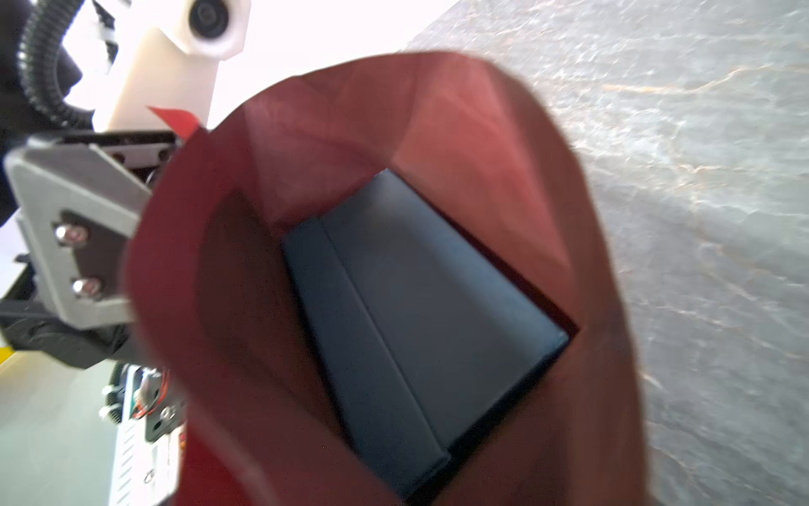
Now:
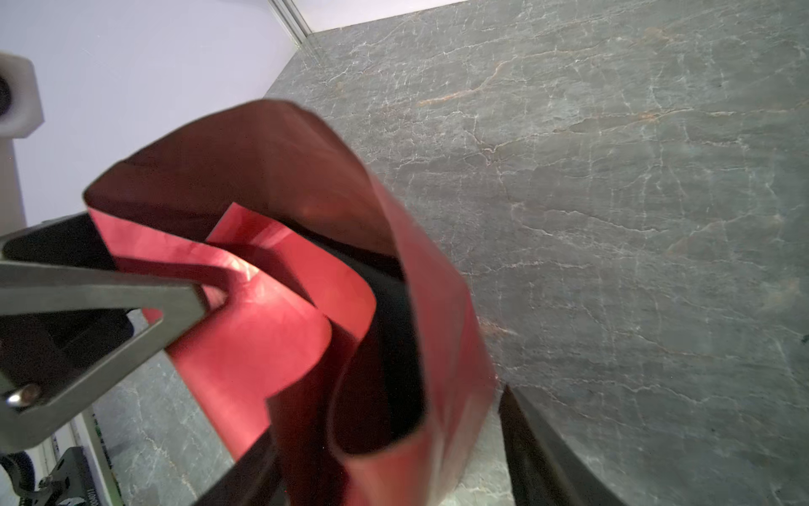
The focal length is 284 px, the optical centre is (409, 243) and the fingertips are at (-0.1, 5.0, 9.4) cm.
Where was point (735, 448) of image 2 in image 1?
out of view
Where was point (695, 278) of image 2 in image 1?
out of view
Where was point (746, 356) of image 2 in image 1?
out of view
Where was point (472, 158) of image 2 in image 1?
[659, 170]
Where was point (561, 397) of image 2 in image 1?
[703, 485]
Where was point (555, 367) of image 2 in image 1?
[706, 448]
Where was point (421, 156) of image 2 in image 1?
[589, 146]
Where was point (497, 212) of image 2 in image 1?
[677, 243]
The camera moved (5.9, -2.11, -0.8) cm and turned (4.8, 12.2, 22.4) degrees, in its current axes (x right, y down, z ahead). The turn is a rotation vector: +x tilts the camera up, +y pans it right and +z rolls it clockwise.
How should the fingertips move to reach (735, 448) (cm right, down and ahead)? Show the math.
In image 1: out of view, so can't triangulate
Depth by eye ≈ 14.3 cm
Right of the camera ≈ 16.5 cm
Down from the camera ≈ 9.7 cm
From the fingertips = (right, down, depth) − fingertips = (16.5, 9.7, 14.3) − (-0.1, 5.0, 9.4) = (16.6, 4.7, 4.9) cm
Between the fingers? no
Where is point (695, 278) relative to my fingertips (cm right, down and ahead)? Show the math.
In image 1: out of view, so can't triangulate
Depth by eye ≈ 17.7 cm
Right of the camera = (x − centre x) × depth ÷ focal length = (695 − 409) × 17.7 ÷ 284 = 17.8 cm
Down from the camera = (y − centre y) × depth ÷ focal length = (278 − 243) × 17.7 ÷ 284 = 2.2 cm
From the fingertips = (right, down, depth) − fingertips = (17.8, 2.2, 17.7) − (-0.1, 5.0, 9.4) = (17.9, -2.8, 8.3) cm
Between the fingers? no
